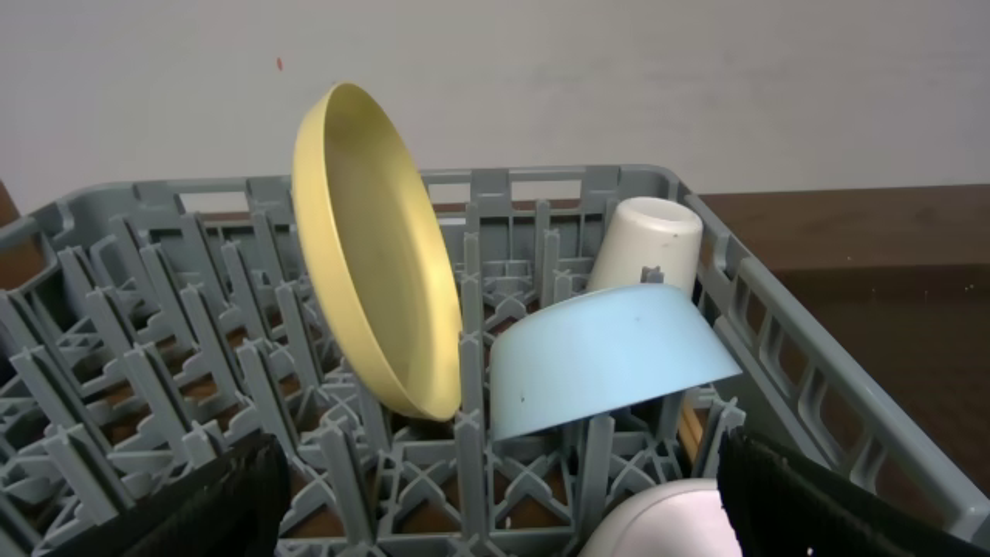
What is the depth value of the yellow plate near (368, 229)? Tell me briefly. Answer: I'd say 29.2 cm.
Which of the light blue bowl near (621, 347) and the white cup near (655, 229) has the smaller distance to the fingertips? Tell me briefly. Answer: The light blue bowl, it's closer.
Which way is the yellow plate from the fingertips, left or right, and how far? Tell me briefly. Answer: 7.4 cm left, roughly.
